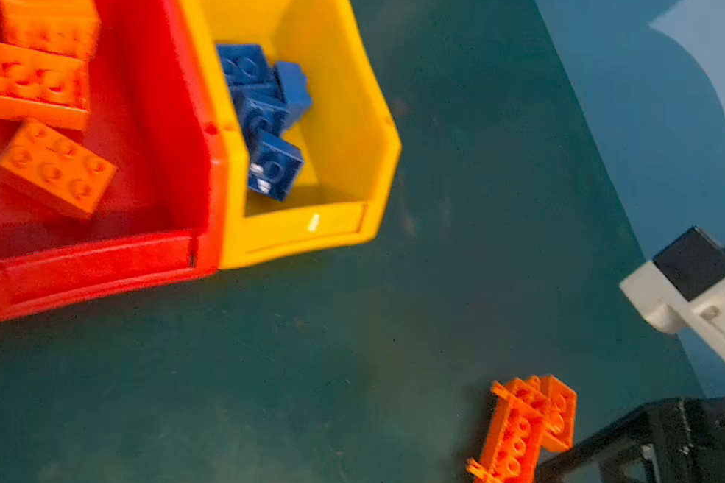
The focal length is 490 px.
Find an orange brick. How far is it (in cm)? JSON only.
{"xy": [47, 166], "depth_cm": 25.4}
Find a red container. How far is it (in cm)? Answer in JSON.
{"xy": [37, 258], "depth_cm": 21.8}
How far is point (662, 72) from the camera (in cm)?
54.2
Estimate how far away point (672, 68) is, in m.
0.53
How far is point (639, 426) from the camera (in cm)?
23.1
